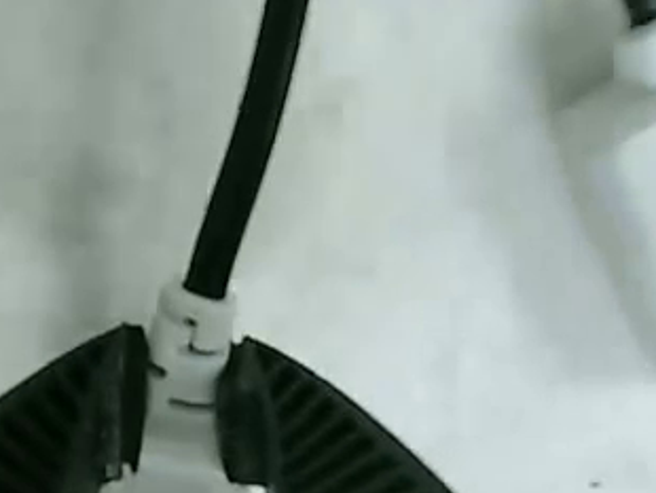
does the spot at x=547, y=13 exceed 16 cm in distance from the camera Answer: no
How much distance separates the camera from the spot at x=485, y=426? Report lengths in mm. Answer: 144 mm
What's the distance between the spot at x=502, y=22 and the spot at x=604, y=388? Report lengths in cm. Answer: 5.5 cm
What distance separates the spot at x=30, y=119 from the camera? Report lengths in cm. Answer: 12.4 cm
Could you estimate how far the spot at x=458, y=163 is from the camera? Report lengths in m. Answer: 0.132 m
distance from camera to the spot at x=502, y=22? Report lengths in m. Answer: 0.127 m
